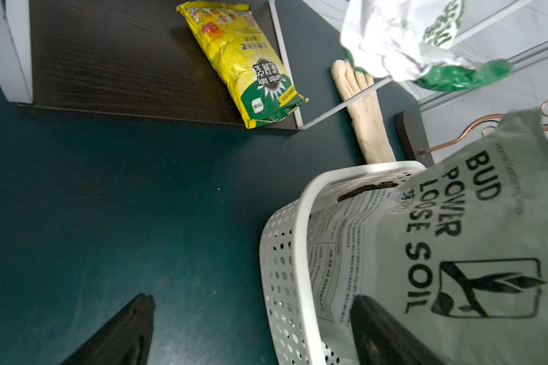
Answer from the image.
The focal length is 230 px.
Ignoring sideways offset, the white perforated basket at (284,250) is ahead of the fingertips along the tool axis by 80 mm.
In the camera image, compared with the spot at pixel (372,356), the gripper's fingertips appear higher.
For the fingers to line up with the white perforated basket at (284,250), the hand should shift 25 mm right.
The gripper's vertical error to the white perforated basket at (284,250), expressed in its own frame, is 44 mm down.
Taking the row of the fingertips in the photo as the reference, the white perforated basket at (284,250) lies above it.
